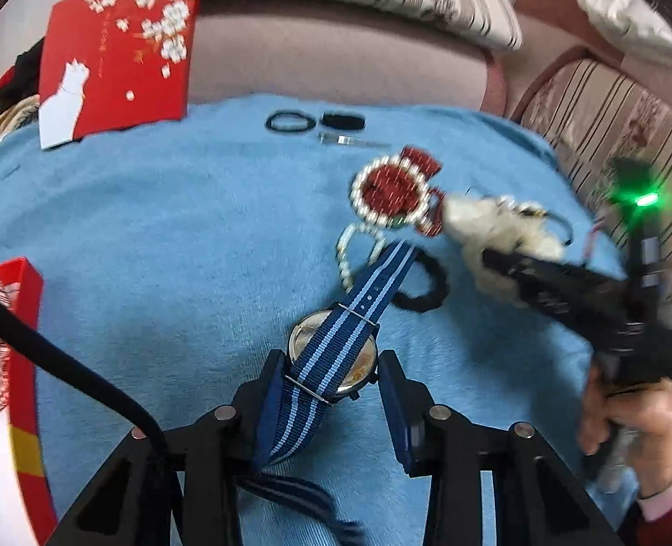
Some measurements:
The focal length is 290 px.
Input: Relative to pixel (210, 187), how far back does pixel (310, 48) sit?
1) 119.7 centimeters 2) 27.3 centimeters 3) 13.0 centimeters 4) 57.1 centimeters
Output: 3) 13.0 centimeters
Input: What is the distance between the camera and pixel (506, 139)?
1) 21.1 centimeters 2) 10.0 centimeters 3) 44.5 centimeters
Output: 3) 44.5 centimeters
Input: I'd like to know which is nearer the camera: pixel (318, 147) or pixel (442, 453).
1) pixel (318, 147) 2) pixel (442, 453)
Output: 2) pixel (442, 453)
